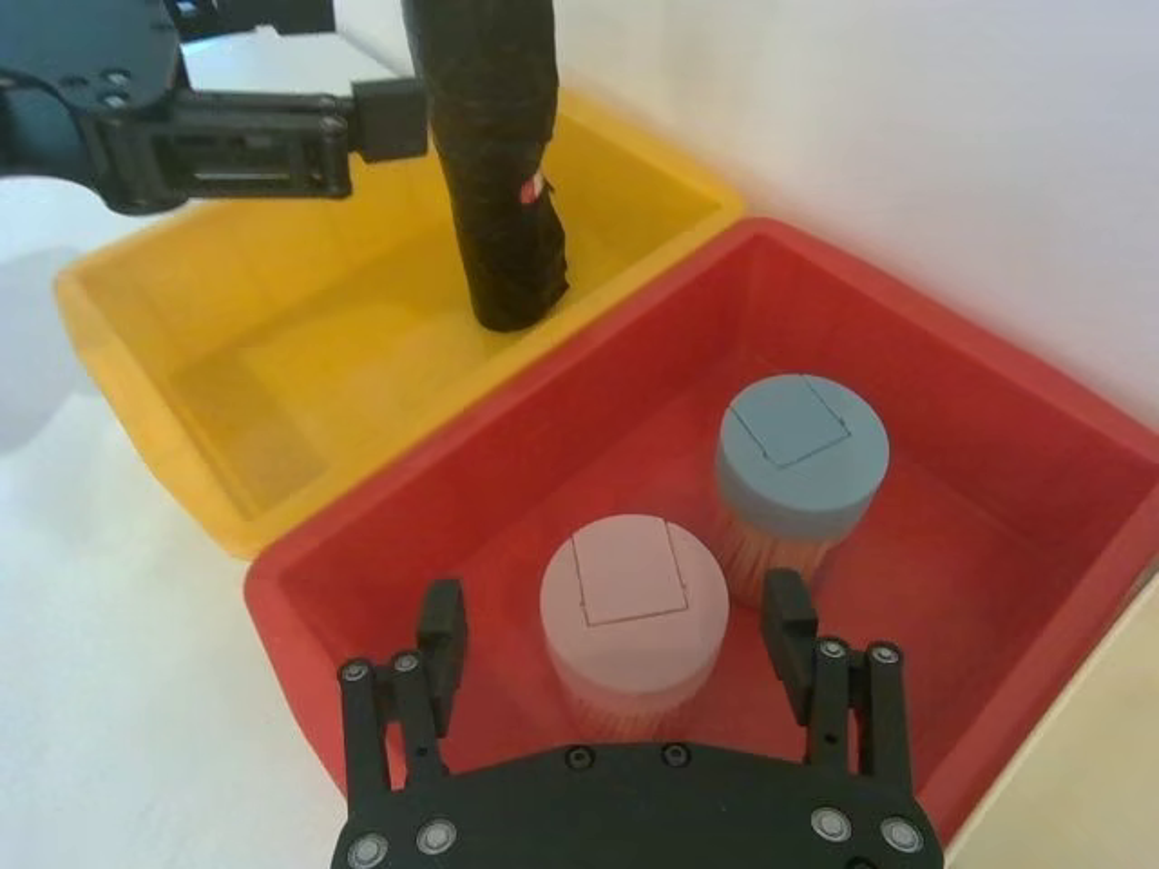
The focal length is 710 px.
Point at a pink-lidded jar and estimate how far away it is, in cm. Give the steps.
Position in the image: (636, 574)
Opposite edges: (634, 515), (634, 716)
Apparent size = 716 − 515 = 201 px
True size ≈ 5.4 cm
Distance from the camera = focal length × true size ÷ apparent size = 710 × 5.4 ÷ 201 = 19.1 cm
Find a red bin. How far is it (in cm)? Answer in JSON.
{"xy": [1016, 491], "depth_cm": 26.4}
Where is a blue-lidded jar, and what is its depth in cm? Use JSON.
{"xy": [803, 453], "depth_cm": 20.7}
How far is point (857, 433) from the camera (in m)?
0.210
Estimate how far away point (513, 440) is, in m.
0.257
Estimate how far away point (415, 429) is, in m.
0.242
